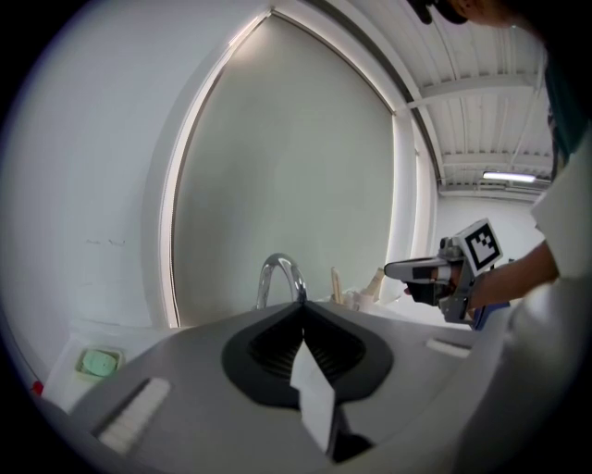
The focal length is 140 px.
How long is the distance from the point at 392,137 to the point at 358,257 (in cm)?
139.4

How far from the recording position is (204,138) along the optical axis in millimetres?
335

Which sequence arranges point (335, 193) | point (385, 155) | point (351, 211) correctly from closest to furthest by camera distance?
1. point (335, 193)
2. point (351, 211)
3. point (385, 155)

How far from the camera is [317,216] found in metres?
0.62

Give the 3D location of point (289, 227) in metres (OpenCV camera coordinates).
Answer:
(-0.029, -0.036, 0.546)

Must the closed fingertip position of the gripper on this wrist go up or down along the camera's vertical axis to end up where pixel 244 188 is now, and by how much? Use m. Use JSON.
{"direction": "up", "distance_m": 0.212}

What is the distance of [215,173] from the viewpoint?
374mm

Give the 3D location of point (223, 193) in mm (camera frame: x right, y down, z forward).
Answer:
(-230, -132, 395)

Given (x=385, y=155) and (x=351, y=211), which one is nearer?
(x=351, y=211)

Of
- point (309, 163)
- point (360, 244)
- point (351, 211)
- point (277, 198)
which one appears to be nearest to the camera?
point (277, 198)

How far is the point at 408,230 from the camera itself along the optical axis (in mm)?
1084

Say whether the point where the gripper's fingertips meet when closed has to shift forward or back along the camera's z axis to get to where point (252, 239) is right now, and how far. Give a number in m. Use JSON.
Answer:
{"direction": "forward", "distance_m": 0.356}

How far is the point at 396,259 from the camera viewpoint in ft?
3.77

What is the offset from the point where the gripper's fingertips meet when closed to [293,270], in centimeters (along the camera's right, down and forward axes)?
(-1.3, -0.5, 8.4)

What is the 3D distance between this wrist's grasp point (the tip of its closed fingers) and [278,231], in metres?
0.42

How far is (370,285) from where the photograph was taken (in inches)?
20.53

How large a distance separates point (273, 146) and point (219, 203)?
287 millimetres

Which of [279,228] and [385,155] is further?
[385,155]

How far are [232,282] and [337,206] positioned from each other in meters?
0.58

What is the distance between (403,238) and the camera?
1.11m

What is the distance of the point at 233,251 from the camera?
17.00 inches

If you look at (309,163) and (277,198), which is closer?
(277,198)

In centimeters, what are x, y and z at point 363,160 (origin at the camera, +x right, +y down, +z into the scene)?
(43.5, -50.3, 80.9)

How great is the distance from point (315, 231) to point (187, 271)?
20.29 inches

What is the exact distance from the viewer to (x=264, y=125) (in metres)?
0.43

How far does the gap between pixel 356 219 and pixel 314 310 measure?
2.663ft

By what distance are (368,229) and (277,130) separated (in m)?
0.81
